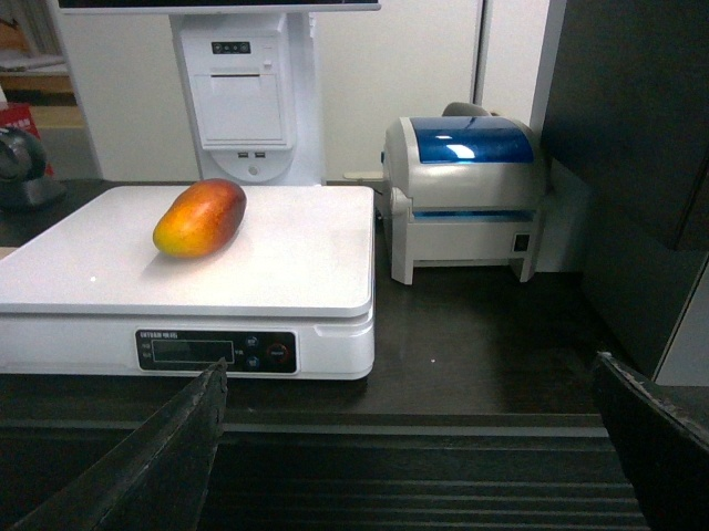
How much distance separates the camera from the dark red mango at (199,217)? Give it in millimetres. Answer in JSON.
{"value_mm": 393}

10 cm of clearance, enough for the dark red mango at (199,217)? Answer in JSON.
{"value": true}

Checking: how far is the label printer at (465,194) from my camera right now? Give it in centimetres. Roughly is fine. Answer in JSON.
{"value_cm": 48}

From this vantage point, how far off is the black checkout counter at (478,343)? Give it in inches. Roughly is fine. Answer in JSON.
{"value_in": 18}

